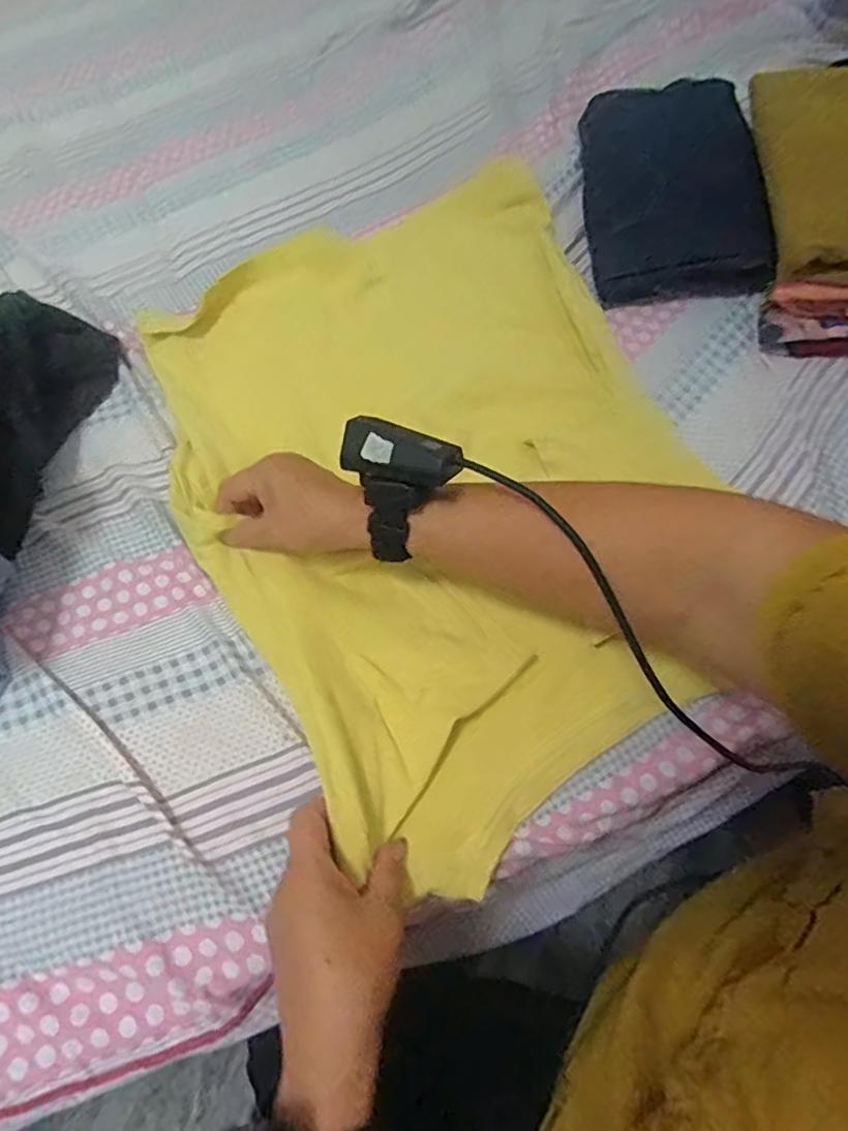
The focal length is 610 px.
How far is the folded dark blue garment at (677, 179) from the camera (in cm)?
57.9
